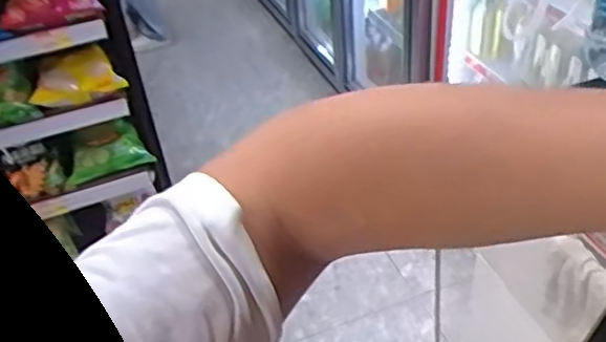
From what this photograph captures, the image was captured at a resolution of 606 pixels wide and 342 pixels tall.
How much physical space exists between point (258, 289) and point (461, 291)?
2.159 metres

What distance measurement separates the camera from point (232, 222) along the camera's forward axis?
30.5cm

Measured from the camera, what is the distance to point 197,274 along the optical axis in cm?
29.7

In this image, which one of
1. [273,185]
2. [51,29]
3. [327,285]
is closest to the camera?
[273,185]

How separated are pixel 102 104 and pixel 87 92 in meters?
0.043

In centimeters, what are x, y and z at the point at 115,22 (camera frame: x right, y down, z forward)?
(-43.4, -34.4, 150.1)

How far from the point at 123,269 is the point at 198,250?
0.035 m

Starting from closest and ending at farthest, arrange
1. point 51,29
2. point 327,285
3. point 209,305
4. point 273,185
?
point 209,305 → point 273,185 → point 51,29 → point 327,285

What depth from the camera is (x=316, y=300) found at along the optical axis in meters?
2.574

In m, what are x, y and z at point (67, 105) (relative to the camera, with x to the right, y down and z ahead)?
(-0.563, -0.157, 1.548)

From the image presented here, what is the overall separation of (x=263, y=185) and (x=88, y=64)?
1369 millimetres

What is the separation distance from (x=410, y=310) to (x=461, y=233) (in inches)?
79.69

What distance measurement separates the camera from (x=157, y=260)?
11.67 inches

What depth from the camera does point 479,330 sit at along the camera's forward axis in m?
2.124

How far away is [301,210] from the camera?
0.318 meters

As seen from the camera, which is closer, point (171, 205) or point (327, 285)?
point (171, 205)

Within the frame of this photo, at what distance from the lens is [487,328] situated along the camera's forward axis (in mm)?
2104

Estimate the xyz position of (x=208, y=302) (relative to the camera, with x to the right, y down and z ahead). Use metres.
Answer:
(-0.043, 0.060, 0.296)

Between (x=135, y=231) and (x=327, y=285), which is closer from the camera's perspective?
(x=135, y=231)

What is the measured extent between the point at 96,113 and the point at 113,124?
0.443 feet

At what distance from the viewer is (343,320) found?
90.00 inches

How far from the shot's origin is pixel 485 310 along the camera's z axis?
2.194 meters

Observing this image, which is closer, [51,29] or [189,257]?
[189,257]
